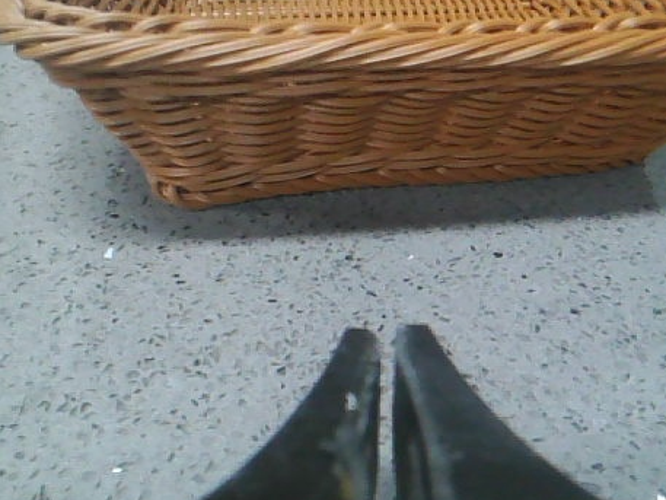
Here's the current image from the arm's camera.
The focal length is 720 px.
Pixel [404, 210] and the brown basket at [401, 50]: distance? Measure in m. Digits only.
=> 0.066
Distance, pixel [41, 497] to pixel [281, 37]? Measure in m. Digits only.
=> 0.110
The brown basket at [401, 50] — depth? Measure in m. Digits only.
=> 0.172
What's the camera's distance to pixel [424, 94]? Measure in m. Digits only.
=> 0.194
So how far away from us is pixel [446, 486] in this picture? Measure in m. Digits only.
=> 0.068
What is the depth value of pixel [10, 462]? Measure in m. Digits only.
=> 0.155
Pixel [265, 166] closer than pixel [41, 497]?
=> Nope
